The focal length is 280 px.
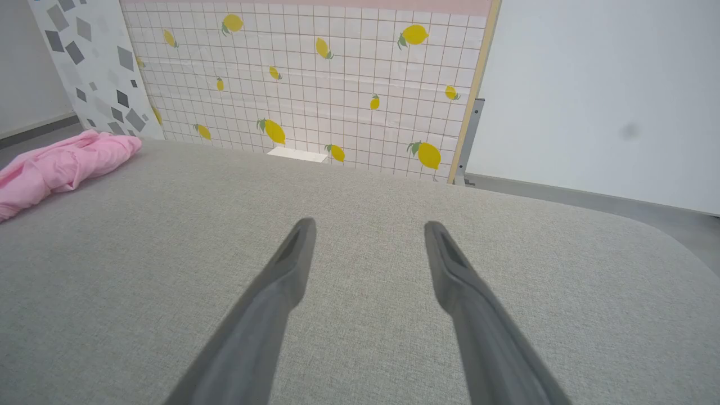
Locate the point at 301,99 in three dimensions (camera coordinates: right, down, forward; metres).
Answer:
(-0.210, -0.359, 0.971)

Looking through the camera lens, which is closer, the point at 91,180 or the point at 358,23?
the point at 91,180

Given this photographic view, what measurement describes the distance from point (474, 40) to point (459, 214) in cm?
61.0

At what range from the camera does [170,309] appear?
9.86 inches

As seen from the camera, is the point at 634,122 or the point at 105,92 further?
the point at 105,92

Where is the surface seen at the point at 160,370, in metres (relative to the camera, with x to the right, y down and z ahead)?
(-0.159, 0.134, 0.212)

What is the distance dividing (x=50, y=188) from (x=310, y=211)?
1.230ft

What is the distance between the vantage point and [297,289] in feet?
0.293

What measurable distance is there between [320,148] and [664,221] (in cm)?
136.7

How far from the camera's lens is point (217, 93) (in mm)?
1037

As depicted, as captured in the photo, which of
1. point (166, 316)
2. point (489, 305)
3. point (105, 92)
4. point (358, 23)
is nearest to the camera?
point (489, 305)

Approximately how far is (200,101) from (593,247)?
4.148 feet

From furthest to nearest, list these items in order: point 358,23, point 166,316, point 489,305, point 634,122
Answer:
point 634,122, point 358,23, point 166,316, point 489,305

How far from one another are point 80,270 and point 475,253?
17.04 inches

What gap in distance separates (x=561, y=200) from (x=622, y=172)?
219 millimetres

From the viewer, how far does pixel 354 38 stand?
2.716 feet

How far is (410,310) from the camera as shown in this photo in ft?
0.855

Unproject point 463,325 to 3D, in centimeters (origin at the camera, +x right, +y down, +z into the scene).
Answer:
(2.7, 3.2, 7.2)

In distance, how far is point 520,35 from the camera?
873mm

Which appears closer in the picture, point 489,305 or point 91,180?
point 489,305

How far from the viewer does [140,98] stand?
1.133 meters

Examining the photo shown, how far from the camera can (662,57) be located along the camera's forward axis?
0.802 metres

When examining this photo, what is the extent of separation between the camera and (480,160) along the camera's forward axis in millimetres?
1118
